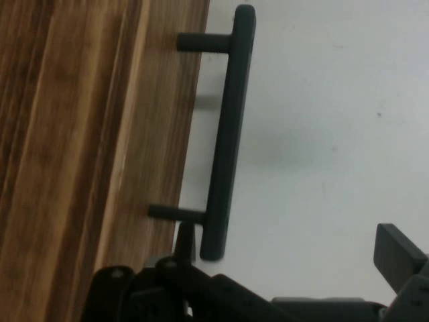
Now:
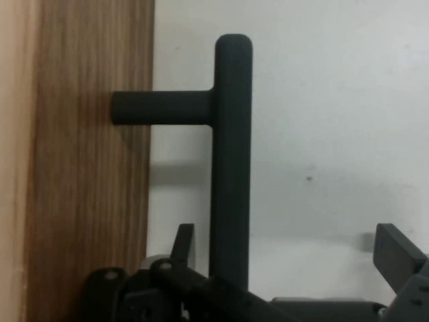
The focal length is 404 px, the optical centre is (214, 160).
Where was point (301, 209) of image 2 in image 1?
[372, 134]
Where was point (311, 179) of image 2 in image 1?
[381, 115]
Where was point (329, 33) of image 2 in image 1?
[401, 23]
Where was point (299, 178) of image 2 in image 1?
[373, 114]
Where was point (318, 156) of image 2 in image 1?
[387, 101]
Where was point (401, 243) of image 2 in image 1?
on the gripper
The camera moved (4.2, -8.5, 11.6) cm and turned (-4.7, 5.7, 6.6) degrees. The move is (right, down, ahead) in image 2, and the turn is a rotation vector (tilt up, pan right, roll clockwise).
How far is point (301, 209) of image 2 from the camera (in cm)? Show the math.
Same point in image 1: (372, 134)
Lens distortion: small
With the camera's turn undone = (372, 134) rotated by (4.7, -5.7, -6.6) degrees = (323, 87)
Shift in y = 87 - 209 = -122 px
Pixels from centre = 87 - 160 = -73 px
Depth = (focal length * move down - pixels from centre * move ahead) / shift = (404 * (-8.5) - (-73) * 11.6) / (-122) = (-3434 - (-846.8)) / (-122) = -2587.2 / (-122) = 21.2 cm
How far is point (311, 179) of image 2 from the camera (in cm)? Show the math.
Same point in image 1: (381, 115)
Lens distortion: small
With the camera's turn undone = (381, 115) rotated by (4.7, -5.7, -6.6) degrees = (330, 67)
Shift in y = 67 - 179 = -112 px
Pixels from centre = 67 - 160 = -93 px
Depth = (focal length * move down - pixels from centre * move ahead) / shift = (404 * (-8.5) - (-93) * 11.6) / (-112) = (-3434 - (-1078.8)) / (-112) = -2355.2 / (-112) = 21.0 cm
